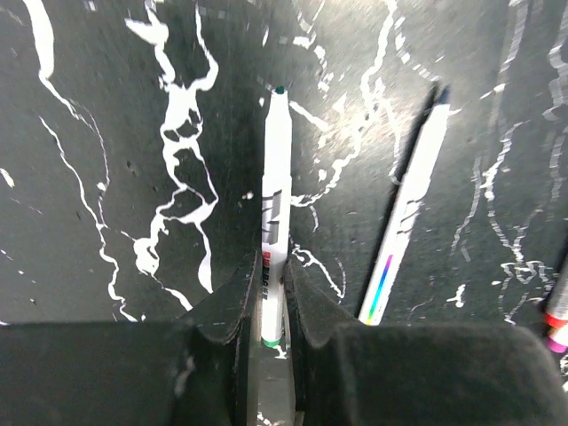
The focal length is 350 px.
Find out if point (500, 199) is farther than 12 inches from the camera nope
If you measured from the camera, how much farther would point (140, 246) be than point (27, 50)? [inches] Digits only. 1.6
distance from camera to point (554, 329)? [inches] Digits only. 7.6
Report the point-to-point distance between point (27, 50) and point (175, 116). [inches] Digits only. 2.1
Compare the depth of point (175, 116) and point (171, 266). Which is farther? point (171, 266)
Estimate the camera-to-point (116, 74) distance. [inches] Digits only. 4.8
